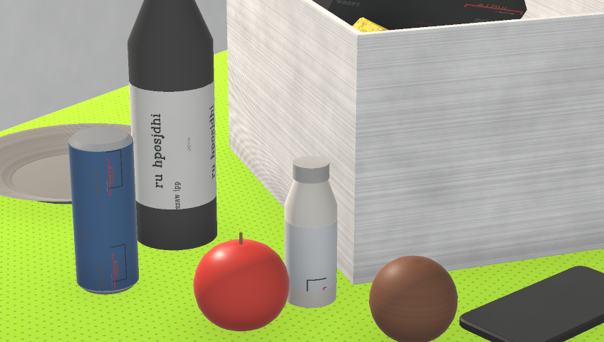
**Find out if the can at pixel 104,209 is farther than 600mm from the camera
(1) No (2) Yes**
(2) Yes

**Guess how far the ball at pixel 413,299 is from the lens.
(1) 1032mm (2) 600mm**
(1) 1032mm

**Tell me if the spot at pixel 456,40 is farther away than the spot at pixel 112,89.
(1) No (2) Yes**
(1) No

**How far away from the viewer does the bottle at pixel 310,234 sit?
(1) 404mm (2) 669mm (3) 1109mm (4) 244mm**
(3) 1109mm

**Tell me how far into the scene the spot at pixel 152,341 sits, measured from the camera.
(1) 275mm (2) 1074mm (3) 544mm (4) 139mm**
(2) 1074mm

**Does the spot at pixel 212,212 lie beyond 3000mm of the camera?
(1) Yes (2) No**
(2) No

